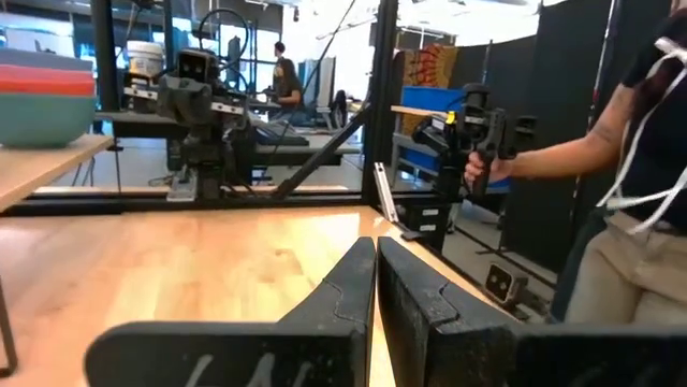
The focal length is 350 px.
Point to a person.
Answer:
(633, 194)

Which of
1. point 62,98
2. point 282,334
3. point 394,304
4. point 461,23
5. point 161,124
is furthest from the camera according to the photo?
point 461,23

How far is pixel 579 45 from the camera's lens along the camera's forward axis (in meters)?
2.297

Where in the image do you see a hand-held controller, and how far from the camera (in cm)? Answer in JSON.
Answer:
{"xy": [478, 129], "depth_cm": 83.3}

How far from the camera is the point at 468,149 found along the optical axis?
0.894 m

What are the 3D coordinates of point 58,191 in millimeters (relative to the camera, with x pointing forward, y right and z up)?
(681, -570, 11)

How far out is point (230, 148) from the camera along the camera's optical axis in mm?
712

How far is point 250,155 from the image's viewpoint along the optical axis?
3.063 ft

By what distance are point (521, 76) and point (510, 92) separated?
15.7 cm

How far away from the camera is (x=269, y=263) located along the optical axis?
51.6cm

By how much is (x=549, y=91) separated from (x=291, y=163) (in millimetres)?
2336

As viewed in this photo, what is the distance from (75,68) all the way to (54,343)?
1.139 feet

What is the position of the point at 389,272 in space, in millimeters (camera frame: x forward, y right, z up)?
(86, 11, -19)

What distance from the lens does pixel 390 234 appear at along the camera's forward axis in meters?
0.682

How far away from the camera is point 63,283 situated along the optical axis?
41.4 centimetres

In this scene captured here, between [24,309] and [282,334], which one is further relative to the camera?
[24,309]

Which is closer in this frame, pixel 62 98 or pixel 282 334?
pixel 282 334

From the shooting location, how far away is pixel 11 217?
1.940 ft

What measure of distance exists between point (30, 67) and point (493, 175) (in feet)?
2.671
